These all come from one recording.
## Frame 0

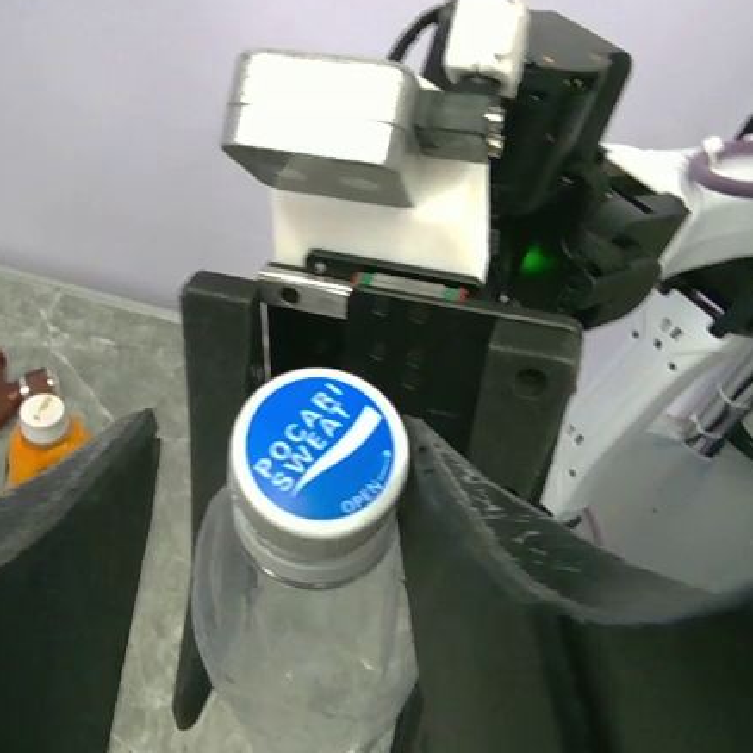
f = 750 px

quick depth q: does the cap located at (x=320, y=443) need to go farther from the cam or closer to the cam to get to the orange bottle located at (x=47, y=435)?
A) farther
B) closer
A
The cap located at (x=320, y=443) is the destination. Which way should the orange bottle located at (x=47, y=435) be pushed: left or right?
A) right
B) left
A
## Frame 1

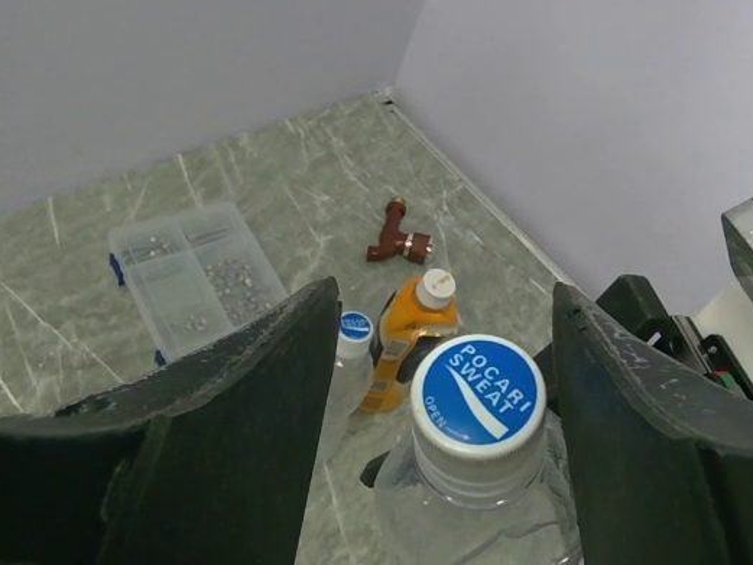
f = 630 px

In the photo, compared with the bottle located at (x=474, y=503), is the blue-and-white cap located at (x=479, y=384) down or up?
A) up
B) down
A
